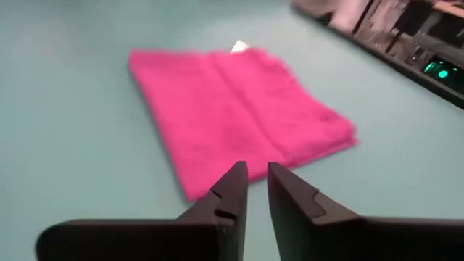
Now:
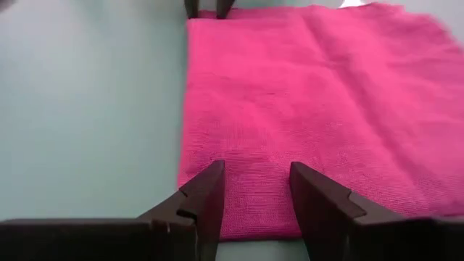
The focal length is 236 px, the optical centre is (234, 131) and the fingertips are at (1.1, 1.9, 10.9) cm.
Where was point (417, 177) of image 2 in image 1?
[282, 151]
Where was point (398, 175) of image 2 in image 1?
[274, 152]
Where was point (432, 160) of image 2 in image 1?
[288, 142]
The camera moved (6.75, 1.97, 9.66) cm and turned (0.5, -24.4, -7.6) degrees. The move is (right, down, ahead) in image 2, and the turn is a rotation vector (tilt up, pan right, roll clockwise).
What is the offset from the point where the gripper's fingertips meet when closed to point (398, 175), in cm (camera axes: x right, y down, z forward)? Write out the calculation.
In image 1: (274, 152)
Lens distortion: small
Corrected for the turn = (274, 152) rotated by (-0.5, 24.4, 7.6) degrees = (389, 172)
Shift in x = 389 - 398 = -9 px, too small to triangulate
Estimated depth: about 11.6 cm
Right of the camera = (x - centre x) * depth / focal length = (398 - 234) * 11.6 / 236 = 8.1 cm
Down from the camera = (y - centre y) * depth / focal length = (175 - 131) * 11.6 / 236 = 2.2 cm
From the fingertips = (right, down, depth) - fingertips = (8.1, 2.2, 11.6) - (1.1, 1.9, 10.9) = (7.0, 0.3, 0.7) cm
Between the fingers? no
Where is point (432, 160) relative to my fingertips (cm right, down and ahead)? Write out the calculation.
In image 1: (288, 142)
Lens distortion: small, but there's too little parallax to triangulate reliably
Estimated depth: about 12.2 cm
Right of the camera: about 10.4 cm
Down from the camera: about 1.6 cm
From the fingertips = (right, down, depth) - fingertips = (10.4, 1.6, 12.2) - (1.1, 1.9, 10.9) = (9.3, -0.3, 1.3) cm
Between the fingers? no
